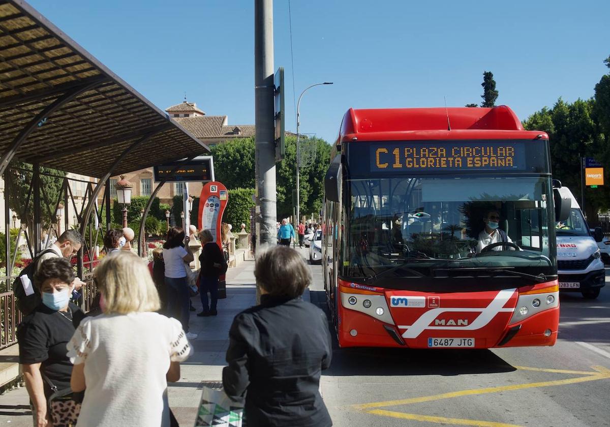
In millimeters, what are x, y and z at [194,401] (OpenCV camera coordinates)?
(-1062, 1812, 6320)

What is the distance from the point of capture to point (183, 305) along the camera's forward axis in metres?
9.35

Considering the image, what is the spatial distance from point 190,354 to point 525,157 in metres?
5.53

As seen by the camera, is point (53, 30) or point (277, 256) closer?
point (277, 256)

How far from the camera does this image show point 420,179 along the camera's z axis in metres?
7.43

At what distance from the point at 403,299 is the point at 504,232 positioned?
142cm

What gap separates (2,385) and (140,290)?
14.6 ft

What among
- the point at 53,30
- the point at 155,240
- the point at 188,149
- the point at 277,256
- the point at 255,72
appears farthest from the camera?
the point at 155,240

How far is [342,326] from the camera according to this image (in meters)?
7.28

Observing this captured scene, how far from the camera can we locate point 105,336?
9.29 ft

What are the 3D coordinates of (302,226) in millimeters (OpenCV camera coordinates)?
(-138, 780, 39438)

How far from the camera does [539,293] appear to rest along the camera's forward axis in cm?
719

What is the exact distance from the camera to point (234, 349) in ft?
9.36

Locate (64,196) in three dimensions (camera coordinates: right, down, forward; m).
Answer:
(-4.52, -0.31, 12.33)

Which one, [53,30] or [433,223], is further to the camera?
[433,223]

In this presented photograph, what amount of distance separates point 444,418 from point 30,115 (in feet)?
19.3

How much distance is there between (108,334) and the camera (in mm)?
2830

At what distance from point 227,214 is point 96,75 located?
45926 mm

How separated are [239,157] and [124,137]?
182 ft

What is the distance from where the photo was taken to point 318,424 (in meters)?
2.92

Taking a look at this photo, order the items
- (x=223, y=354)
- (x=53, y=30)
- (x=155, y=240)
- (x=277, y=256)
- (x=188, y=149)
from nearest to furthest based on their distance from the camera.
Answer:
(x=277, y=256), (x=53, y=30), (x=223, y=354), (x=188, y=149), (x=155, y=240)

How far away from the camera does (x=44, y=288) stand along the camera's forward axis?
3.66m

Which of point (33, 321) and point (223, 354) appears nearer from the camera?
point (33, 321)
